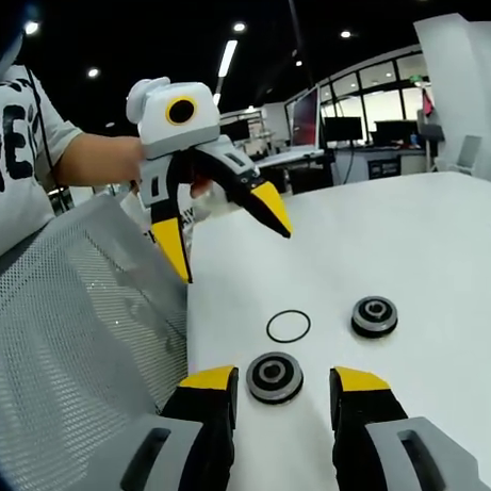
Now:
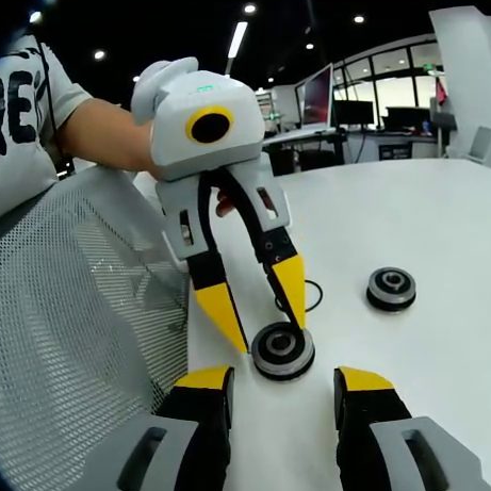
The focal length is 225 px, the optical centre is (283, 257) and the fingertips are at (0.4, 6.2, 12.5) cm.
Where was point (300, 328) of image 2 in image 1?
[289, 357]
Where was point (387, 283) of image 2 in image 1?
[369, 313]
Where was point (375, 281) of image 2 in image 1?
[358, 311]
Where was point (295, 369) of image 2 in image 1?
[286, 394]
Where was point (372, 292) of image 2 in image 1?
[356, 322]
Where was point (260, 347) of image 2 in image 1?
[254, 376]
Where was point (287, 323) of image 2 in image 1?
[277, 353]
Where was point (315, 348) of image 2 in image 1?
[303, 374]
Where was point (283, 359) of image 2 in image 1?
[275, 386]
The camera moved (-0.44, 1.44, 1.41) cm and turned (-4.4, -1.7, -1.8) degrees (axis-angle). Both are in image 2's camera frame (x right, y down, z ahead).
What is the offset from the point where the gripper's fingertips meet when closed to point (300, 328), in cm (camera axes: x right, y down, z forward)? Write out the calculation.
In image 1: (289, 357)
Lens distortion: too large to triangulate
Depth ~ 14.3 cm
Right of the camera ~ 1.1 cm
Down from the camera ~ 4.7 cm
Offset = (right, down, depth) - fingertips = (1.1, 4.7, 14.3) - (0.4, 6.2, 12.5) = (0.7, -1.5, 1.8) cm
Is that point where the fingertips would close? no
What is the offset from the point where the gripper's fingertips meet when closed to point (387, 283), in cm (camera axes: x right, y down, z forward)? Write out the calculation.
In image 1: (369, 313)
Lens distortion: too large to triangulate
Depth ~ 16.7 cm
Right of the camera ~ 8.3 cm
Down from the camera ~ 2.1 cm
Offset = (right, down, depth) - fingertips = (8.3, 2.1, 16.7) - (0.4, 6.2, 12.5) = (7.9, -4.1, 4.2) cm
Is that point where the fingertips would close? no
